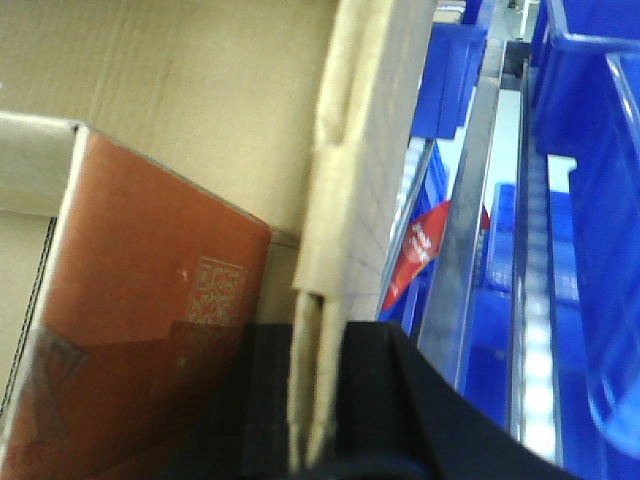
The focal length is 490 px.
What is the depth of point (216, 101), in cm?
29.2
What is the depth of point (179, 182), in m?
0.121
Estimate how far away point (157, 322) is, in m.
0.121
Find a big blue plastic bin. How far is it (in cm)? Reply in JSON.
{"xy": [456, 45], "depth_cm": 62.6}
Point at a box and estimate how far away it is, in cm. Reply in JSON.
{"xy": [132, 270], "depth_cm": 11.1}
